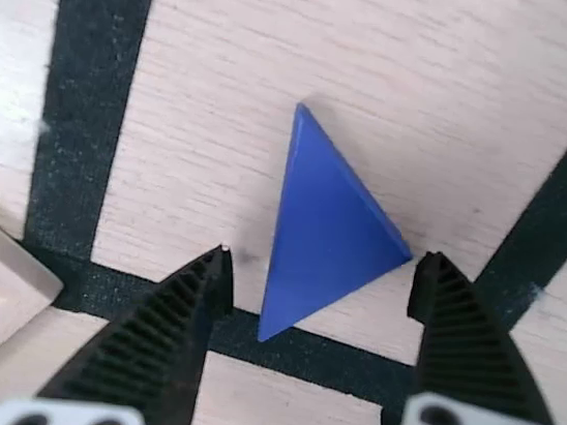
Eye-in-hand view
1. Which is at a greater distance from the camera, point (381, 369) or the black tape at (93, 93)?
point (381, 369)
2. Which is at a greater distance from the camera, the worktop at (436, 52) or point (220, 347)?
point (220, 347)
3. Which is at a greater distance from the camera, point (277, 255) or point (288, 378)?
point (288, 378)
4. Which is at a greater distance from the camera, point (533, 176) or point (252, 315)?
point (252, 315)
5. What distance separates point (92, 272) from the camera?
0.129 m
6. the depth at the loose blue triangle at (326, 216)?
0.111 m
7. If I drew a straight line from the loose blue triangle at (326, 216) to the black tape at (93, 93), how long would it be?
0.061 m
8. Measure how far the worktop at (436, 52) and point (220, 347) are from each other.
0.100 m
